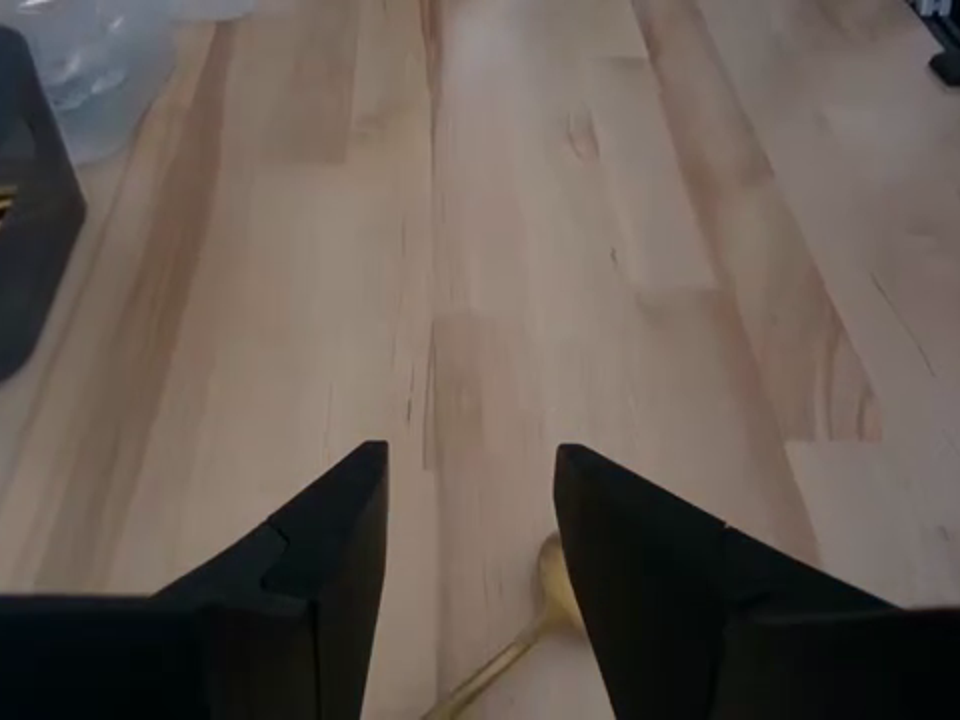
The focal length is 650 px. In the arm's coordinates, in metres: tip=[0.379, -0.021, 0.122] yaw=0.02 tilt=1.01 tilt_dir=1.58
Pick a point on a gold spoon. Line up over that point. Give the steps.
Gold spoon: pixel (549, 591)
Going straight down, the gripper lands at: (451, 667)
Offset right in the image ≈ 0.033 m
Offset up in the image ≈ 0.021 m
Image right, in the arm's axes = (cos(yaw), sin(yaw)) = (cos(0.02), sin(0.02)) = (1.000, 0.020)
Image up, in the arm's axes = (-sin(yaw), cos(yaw)) = (-0.020, 1.000)
Move = offset right · image right + offset up · image up = 0.033 · (1.000, 0.020) + 0.021 · (-0.020, 1.000) = (0.033, 0.022) m
Target = tip + move = (0.379, -0.021) + (0.033, 0.022) = (0.412, 0.001) m
Length of the move = √(0.033² + 0.022²) = 0.040 m
Lined up before the move (within 0.02 m)? 0.040 ≥ 0.02, so no
